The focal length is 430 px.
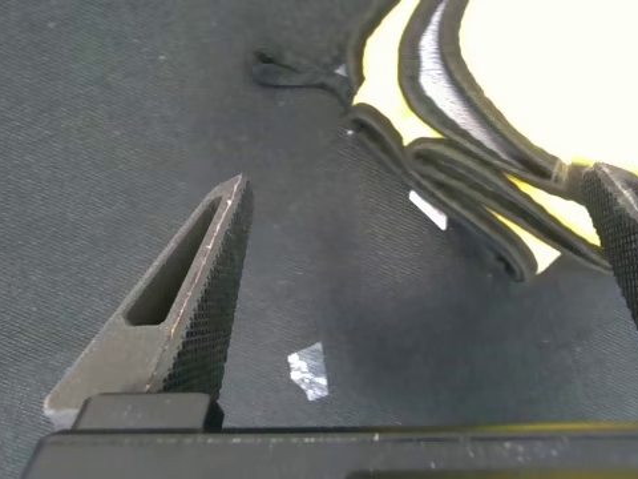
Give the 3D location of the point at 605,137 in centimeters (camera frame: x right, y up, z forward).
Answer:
(12.3, 4.4, 17.4)

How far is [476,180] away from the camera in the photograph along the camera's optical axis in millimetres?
184

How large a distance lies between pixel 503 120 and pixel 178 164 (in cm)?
14.8

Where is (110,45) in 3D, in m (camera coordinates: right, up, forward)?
(-0.098, 0.092, 0.209)

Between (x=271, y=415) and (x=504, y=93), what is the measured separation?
0.590 ft

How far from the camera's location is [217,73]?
0.21 metres

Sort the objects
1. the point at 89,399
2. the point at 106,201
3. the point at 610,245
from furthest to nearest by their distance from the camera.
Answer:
the point at 106,201
the point at 610,245
the point at 89,399

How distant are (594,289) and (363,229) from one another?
13.1 cm

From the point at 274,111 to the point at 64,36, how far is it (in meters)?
0.10

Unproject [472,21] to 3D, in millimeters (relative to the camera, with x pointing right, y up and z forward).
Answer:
(66, 94, 179)

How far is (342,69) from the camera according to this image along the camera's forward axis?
213 mm

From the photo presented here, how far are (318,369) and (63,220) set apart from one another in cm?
13.7

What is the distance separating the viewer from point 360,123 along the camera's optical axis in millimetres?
205

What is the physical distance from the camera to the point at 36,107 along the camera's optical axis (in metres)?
0.21

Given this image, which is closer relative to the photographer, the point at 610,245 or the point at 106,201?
the point at 610,245

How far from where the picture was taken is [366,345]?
210mm

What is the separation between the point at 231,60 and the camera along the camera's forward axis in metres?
0.21

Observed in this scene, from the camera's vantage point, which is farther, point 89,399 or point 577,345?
point 577,345

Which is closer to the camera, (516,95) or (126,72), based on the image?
(516,95)

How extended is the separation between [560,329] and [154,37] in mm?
252

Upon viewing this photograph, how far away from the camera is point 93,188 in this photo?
0.21 m

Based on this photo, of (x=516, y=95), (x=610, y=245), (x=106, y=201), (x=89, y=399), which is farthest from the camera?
(x=106, y=201)

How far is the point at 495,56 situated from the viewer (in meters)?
0.18
